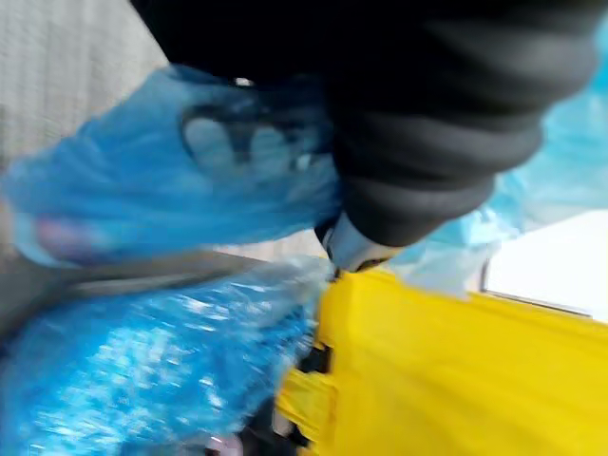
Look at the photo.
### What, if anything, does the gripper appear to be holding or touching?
Blue translucent plastic

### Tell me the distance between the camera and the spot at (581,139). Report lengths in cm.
Around 10.2 centimeters.

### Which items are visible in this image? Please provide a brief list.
Blue plastic bags, a yellow plastic object, black ribbed gripper parts

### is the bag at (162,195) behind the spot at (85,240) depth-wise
No.

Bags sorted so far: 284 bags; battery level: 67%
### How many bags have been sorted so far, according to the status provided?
A total of 284 bags have been sorted so far.

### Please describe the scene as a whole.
The view is blurred and shows several pieces of shiny, translucent blue plastic around a black ribbed gripper part. A bright yellow plastic object occupies the lower right, and a grey, faintly streaked surface is visible at the upper left.

